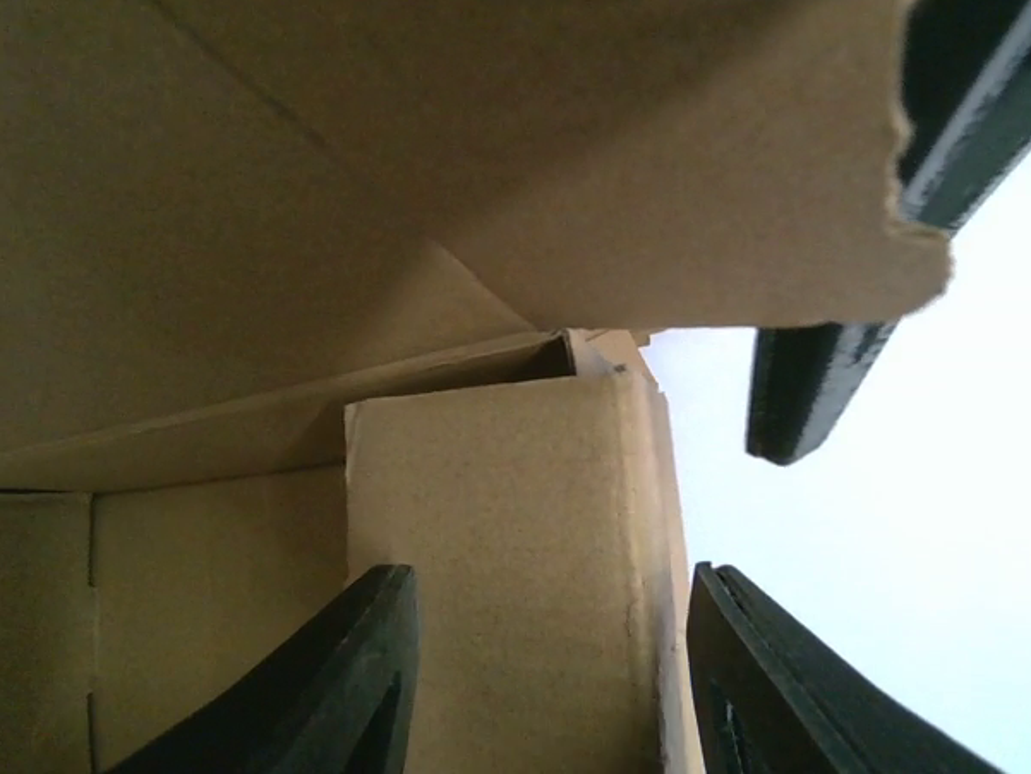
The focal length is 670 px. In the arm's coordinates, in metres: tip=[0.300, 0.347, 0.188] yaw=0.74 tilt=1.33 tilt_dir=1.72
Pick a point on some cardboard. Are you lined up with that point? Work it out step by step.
Cardboard: pixel (524, 495)
Spot straight below the gripper: (553, 603)
Error right in the picture ~ -0.011 m
Error up in the picture ~ 0.014 m
Picture right, in the arm's axes = (cos(yaw), sin(yaw)) = (cos(0.74), sin(0.74)) = (0.738, 0.674)
Picture up, in the arm's axes = (-sin(yaw), cos(yaw)) = (-0.674, 0.738)
Move = error right * picture right + error up * picture up = -0.011 * (0.738, 0.674) + 0.014 * (-0.674, 0.738) = (-0.018, 0.003) m
Goal = tip + move = (0.300, 0.347) + (-0.018, 0.003) = (0.282, 0.350) m
Distance to move = sqrt((-0.018)**2 + 0.003**2) = 0.018 m
Lined up (within 0.02 m)? 0.018 < 0.02, so yes
